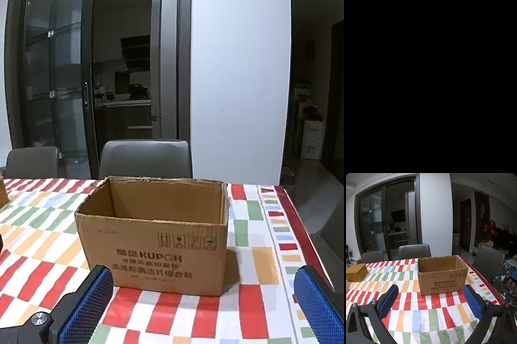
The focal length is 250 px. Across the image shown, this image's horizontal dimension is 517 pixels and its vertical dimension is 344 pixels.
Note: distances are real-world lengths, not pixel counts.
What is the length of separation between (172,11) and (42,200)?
1400 millimetres

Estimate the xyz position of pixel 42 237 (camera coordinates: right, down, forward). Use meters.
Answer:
(-0.333, 0.156, 0.552)

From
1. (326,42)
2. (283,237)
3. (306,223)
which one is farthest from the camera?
(326,42)

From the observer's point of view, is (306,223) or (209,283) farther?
(306,223)

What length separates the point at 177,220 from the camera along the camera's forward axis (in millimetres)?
489

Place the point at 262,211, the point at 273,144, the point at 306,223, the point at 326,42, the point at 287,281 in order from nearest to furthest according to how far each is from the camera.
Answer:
the point at 287,281, the point at 262,211, the point at 273,144, the point at 306,223, the point at 326,42

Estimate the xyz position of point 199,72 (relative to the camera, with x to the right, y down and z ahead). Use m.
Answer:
(0.149, -0.602, 1.393)

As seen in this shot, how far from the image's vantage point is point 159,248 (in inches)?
13.57

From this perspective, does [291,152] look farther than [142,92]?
No

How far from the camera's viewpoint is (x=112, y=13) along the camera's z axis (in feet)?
10.721

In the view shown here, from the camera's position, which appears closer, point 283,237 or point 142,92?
point 283,237

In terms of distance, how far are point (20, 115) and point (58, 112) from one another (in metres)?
0.453

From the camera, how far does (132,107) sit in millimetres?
3589

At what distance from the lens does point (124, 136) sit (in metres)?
3.770

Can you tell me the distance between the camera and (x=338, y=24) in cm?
228.4

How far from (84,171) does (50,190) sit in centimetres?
119.5

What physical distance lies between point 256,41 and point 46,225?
1.388 m

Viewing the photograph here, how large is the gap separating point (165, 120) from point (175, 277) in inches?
59.02

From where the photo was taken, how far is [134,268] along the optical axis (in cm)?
37.3

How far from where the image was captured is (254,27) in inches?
48.14

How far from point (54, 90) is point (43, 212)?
1.439 meters

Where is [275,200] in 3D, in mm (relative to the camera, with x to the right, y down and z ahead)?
(303, 81, 679)

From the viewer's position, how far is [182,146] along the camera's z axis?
3.079 ft
